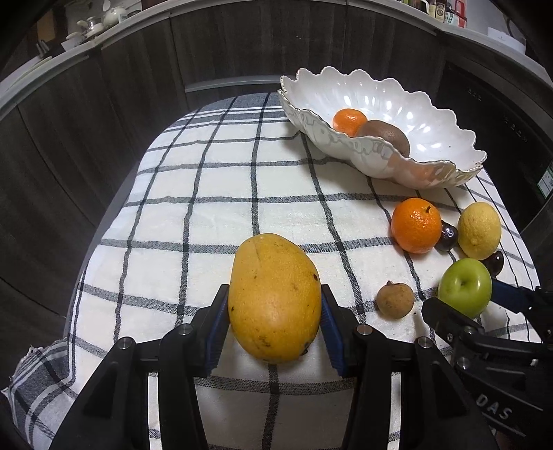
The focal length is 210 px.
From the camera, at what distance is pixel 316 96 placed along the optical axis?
0.27 meters

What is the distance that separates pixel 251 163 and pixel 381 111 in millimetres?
255

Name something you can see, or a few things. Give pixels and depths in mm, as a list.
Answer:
- checked cloth (207,190): 200 mm
- mango (274,297): 91 mm

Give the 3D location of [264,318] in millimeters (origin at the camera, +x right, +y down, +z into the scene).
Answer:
(-4, 36, 86)

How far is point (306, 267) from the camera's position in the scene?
0.10 meters

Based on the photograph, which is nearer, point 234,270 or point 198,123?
point 234,270

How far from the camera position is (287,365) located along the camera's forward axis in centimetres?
11.3

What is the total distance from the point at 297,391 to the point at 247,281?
0.250ft

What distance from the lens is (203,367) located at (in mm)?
60

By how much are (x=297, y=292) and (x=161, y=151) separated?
0.887ft

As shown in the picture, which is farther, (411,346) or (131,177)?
(131,177)

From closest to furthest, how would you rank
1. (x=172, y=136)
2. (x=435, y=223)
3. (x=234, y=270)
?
1. (x=234, y=270)
2. (x=435, y=223)
3. (x=172, y=136)

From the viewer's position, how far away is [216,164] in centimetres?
22.4

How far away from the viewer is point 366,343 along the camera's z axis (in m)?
0.07

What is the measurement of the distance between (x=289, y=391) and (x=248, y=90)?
0.85 meters

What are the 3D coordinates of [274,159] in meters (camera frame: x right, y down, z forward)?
(0.000, -0.085, 0.227)

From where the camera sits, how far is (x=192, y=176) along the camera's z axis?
21.4cm

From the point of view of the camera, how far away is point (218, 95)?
26.25 inches
